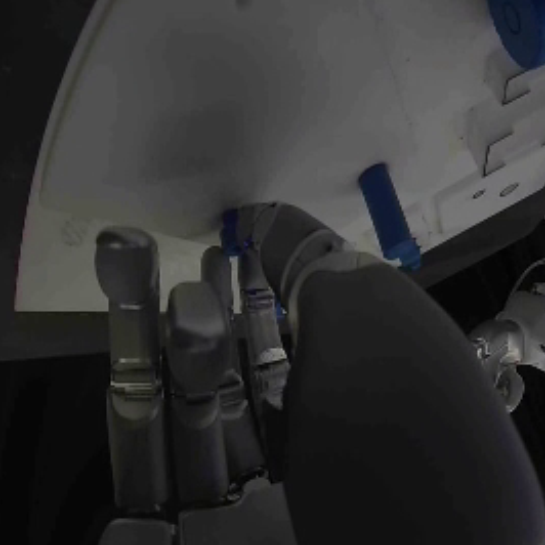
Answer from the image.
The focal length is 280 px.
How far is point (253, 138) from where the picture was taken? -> Around 92 millimetres.
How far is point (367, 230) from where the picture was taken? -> Around 208 millimetres.
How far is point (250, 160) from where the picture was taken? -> Around 101 millimetres.
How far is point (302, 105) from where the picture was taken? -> Around 86 millimetres.
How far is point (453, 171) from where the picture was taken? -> Around 171 millimetres.
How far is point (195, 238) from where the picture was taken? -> Around 131 millimetres.
